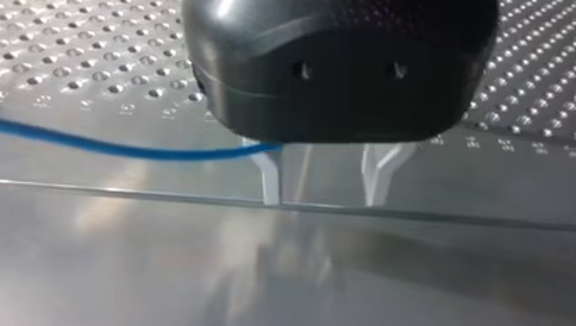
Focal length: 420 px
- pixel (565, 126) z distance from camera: 0.253 m
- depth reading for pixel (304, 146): 0.208 m
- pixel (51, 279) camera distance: 0.144 m
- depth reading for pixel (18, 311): 0.135 m
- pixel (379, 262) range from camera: 0.166 m
